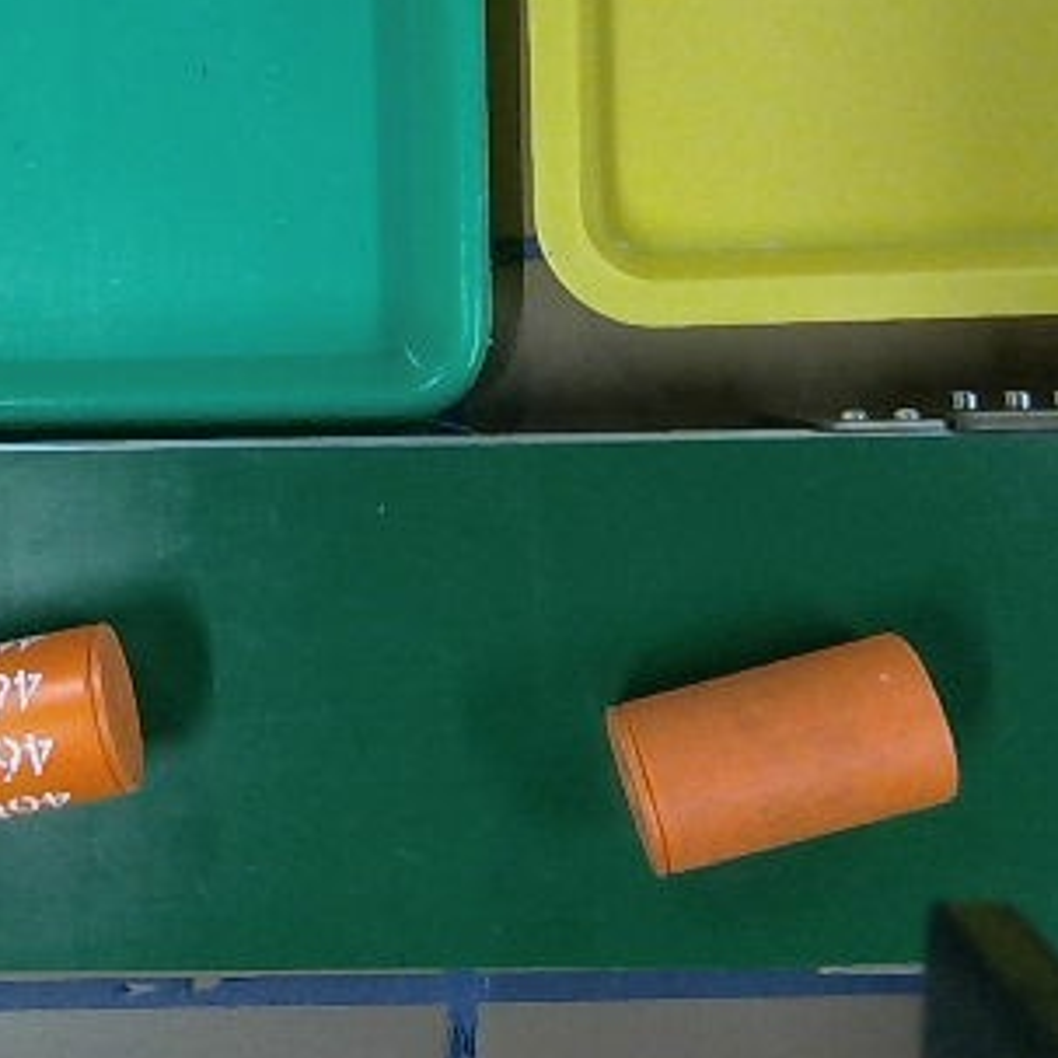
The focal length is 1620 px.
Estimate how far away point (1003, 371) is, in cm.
51.6
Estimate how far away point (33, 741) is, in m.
0.434
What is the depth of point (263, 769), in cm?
45.9
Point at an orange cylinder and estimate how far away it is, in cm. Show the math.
Pixel: (818, 745)
Edges: (628, 795), (942, 710)
Apparent span = sqrt((942 - 628)^2 + (795 - 710)^2) = 325 px
Real span: about 8.7 cm
Distance = focal length * real span / apparent span = 1620 * 8.7 / 325 = 43.4 cm
